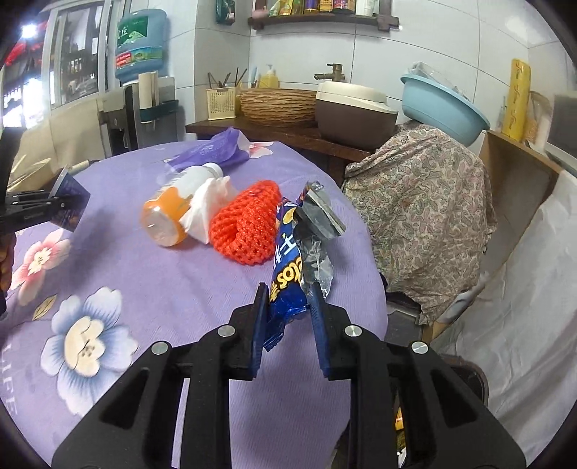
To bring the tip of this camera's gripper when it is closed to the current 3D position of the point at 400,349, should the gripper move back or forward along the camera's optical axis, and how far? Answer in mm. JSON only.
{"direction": "back", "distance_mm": 61}

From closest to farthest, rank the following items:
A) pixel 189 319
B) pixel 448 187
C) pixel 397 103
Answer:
pixel 189 319 < pixel 448 187 < pixel 397 103

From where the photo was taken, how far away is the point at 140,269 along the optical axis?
0.199 meters

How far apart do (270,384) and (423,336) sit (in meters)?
0.959

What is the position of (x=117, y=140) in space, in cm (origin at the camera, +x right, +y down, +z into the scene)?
(-88.1, -47.6, 81.5)

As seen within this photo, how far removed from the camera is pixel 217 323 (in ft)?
0.536

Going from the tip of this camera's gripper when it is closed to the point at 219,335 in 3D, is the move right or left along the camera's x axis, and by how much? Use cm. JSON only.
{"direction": "left", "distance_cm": 2.7}

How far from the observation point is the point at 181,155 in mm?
297

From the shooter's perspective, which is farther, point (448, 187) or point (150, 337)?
point (448, 187)

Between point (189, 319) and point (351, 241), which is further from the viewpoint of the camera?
point (351, 241)

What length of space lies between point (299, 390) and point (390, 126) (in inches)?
26.25

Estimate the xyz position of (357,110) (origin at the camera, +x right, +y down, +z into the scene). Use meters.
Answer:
(0.183, -0.328, 0.506)

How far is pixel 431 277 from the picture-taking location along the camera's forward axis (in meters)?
0.657

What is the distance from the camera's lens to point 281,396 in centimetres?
12.2

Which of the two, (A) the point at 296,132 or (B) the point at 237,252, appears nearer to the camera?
(B) the point at 237,252

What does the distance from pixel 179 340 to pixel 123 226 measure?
202 mm

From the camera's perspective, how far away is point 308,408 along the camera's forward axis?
11.5 cm

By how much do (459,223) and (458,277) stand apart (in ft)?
0.707

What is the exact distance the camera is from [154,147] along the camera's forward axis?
0.497m

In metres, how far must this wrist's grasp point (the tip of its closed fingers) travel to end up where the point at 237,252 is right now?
0.090

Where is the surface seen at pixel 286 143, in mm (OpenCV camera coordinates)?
(-6, -290, 679)

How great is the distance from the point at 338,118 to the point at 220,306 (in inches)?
22.41

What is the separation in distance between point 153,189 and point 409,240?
69.1 centimetres

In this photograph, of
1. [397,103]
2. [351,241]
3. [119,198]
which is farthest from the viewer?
[397,103]

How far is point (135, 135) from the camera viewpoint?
0.760 m

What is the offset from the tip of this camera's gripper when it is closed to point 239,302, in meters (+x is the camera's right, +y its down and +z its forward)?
(-0.043, 0.023, 0.051)

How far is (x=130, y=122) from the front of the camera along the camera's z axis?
70.8 cm
